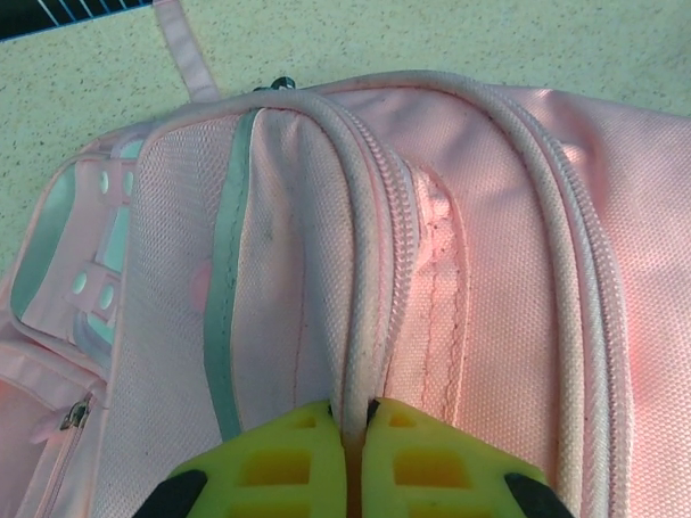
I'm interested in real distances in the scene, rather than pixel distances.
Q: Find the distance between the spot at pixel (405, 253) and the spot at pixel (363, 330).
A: 2.0 cm
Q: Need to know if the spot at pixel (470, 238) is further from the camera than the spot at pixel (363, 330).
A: yes
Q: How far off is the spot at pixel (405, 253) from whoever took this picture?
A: 9.4 cm
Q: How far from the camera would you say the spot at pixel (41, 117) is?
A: 42.5 cm
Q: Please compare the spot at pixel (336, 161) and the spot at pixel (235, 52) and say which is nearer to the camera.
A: the spot at pixel (336, 161)
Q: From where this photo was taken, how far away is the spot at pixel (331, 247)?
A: 9.1 cm
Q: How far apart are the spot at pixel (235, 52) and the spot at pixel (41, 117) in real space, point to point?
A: 19.7 cm
